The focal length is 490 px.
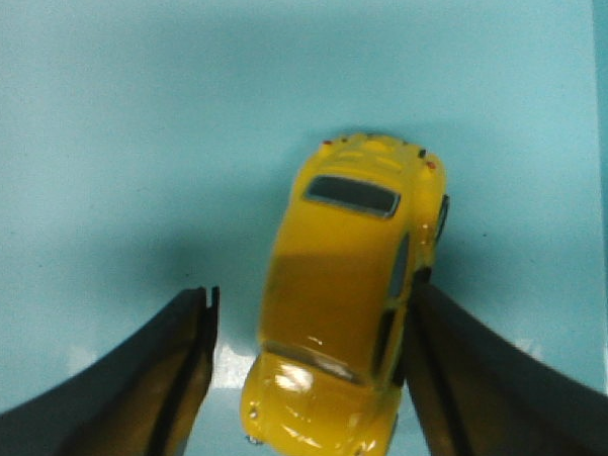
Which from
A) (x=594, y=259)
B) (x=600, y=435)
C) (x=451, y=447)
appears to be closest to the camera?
(x=600, y=435)

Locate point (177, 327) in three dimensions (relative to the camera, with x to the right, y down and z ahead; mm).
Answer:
(-25, 19, 98)

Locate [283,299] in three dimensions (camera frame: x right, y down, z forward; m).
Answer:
(-0.005, 0.018, 0.129)

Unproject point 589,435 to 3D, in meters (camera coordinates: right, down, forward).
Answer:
(0.035, 0.025, 0.062)

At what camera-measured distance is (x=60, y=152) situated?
18.3 centimetres

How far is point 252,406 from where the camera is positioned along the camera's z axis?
0.131 meters

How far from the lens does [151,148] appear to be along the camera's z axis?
0.182 m

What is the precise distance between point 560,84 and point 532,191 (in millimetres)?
40

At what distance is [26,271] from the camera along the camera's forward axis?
183 mm

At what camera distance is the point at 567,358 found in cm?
17.7

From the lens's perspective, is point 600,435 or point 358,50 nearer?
point 600,435

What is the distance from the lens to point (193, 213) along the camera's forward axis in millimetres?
182

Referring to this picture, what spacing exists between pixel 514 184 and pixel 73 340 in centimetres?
16.8

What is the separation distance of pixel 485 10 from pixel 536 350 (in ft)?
0.401

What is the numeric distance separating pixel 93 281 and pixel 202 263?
40mm

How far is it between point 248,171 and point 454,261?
8.1 centimetres

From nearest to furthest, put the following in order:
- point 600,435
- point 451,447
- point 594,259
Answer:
1. point 600,435
2. point 451,447
3. point 594,259

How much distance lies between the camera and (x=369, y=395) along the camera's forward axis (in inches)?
4.89

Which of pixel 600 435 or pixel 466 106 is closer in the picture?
pixel 600 435

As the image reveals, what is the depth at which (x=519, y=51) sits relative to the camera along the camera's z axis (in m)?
0.176

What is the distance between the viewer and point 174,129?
18.1 centimetres

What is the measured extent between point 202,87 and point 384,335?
112 mm
